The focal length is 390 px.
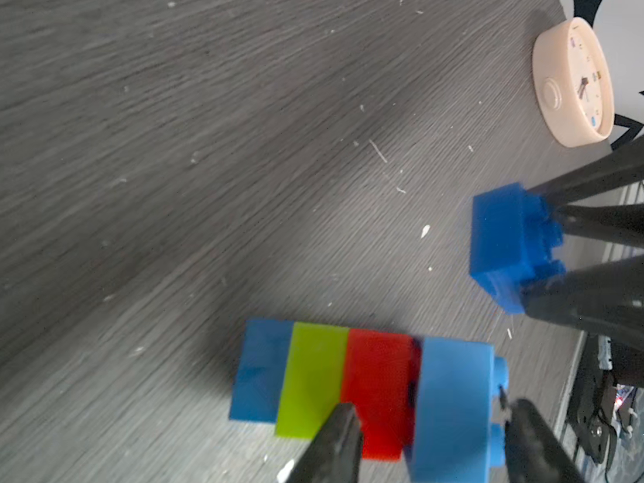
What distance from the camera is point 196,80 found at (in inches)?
6.92

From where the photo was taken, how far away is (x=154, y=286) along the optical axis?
0.16 meters

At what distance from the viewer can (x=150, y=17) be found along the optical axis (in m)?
0.17

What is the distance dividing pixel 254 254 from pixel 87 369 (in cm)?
6.3

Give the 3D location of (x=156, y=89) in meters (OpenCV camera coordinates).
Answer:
(-0.061, -0.056, 0.168)

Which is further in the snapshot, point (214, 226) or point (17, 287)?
point (214, 226)

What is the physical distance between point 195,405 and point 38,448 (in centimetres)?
4.1

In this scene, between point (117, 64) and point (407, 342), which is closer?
point (407, 342)

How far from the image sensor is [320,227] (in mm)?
202

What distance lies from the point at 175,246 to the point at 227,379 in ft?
0.17

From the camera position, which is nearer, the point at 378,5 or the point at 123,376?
the point at 123,376

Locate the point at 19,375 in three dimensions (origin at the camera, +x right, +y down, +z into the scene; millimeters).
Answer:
(-84, 35, 145)

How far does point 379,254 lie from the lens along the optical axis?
0.725ft

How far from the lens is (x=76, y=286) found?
0.501 ft

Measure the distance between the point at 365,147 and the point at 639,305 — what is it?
0.511ft

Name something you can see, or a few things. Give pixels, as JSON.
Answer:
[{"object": "wider light blue brick", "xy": [452, 410]}]

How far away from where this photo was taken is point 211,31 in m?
0.18

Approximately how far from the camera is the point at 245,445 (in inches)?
6.97
